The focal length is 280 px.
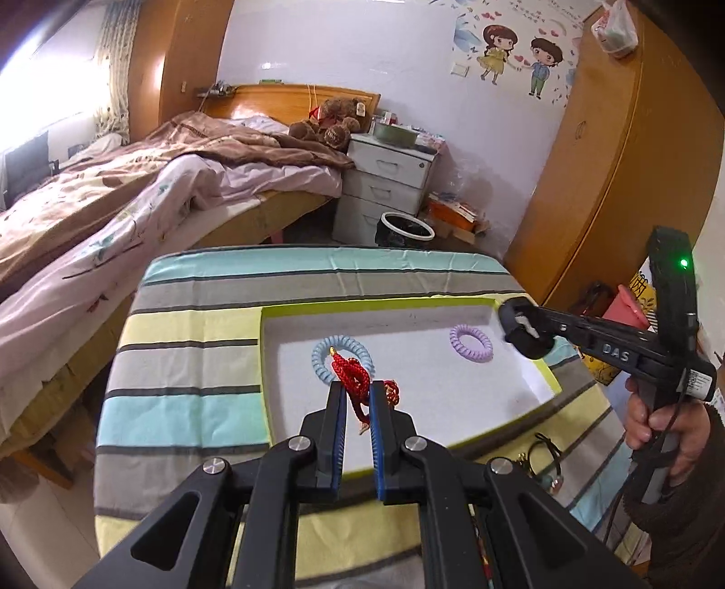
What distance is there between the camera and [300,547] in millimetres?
129

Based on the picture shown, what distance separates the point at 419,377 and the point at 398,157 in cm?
114.6

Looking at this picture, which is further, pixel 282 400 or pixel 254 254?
pixel 254 254

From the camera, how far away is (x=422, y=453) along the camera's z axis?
7.3 centimetres

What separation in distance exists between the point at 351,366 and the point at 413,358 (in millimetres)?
156

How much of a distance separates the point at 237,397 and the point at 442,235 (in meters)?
1.473

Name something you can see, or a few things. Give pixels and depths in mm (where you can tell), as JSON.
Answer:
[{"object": "striped cloth table", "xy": [190, 345], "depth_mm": 222}, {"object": "purple coil ring", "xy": [471, 342]}, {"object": "blue coil ring", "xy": [320, 351]}, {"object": "bin", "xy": [403, 228]}, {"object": "yellow-green tray", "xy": [268, 363]}, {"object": "bed", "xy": [113, 199]}]

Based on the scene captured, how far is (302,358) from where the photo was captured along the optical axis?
244 mm

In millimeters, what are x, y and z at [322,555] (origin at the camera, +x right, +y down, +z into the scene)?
(-23, 152, 128)

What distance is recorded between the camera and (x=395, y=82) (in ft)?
4.019

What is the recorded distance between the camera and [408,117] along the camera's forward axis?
4.372 ft

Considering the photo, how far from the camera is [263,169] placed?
0.836m

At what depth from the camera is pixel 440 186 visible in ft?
4.705

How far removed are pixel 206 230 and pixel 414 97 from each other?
1436mm

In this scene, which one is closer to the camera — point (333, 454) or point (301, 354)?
point (333, 454)

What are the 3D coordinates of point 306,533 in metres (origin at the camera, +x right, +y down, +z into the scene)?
(-0.035, 0.140, 0.137)

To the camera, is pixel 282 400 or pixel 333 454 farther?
pixel 282 400

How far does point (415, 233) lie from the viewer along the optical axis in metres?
1.246
